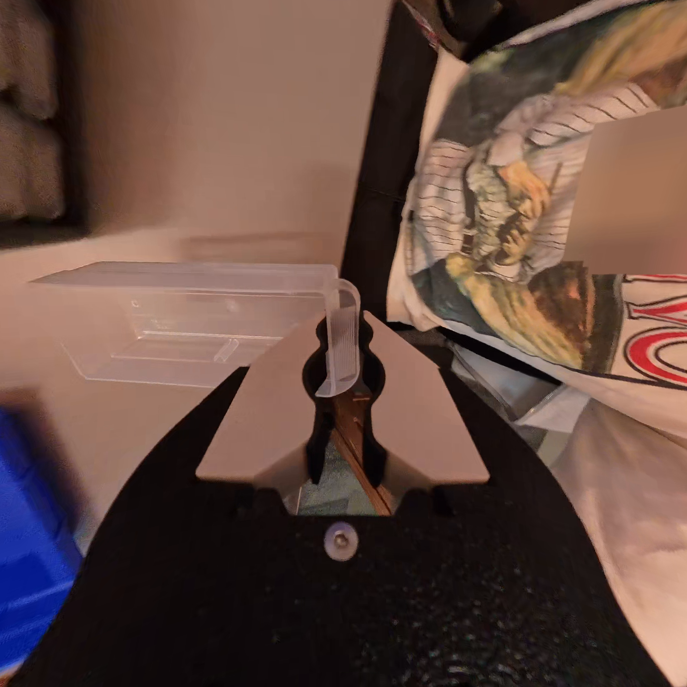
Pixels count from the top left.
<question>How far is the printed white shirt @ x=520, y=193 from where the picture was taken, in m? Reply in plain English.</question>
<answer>From the lens, the printed white shirt @ x=520, y=193 is about 0.295 metres away.</answer>
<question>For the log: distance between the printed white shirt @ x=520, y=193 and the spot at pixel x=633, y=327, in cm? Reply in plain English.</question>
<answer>The estimated distance from the spot at pixel x=633, y=327 to the printed white shirt @ x=520, y=193 is 16.3 centimetres.</answer>
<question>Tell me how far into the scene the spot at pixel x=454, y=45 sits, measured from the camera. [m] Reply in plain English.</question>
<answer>The estimated depth of the spot at pixel x=454, y=45 from the camera is 0.406 metres.</answer>
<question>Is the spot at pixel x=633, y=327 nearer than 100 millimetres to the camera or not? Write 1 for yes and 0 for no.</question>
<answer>0</answer>
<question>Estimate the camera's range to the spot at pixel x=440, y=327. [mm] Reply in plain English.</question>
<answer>The camera sees the spot at pixel x=440, y=327 at a depth of 542 millimetres.</answer>
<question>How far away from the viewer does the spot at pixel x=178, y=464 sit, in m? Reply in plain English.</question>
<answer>Seen from the camera, the spot at pixel x=178, y=464 lies at a depth of 0.066 metres.</answer>
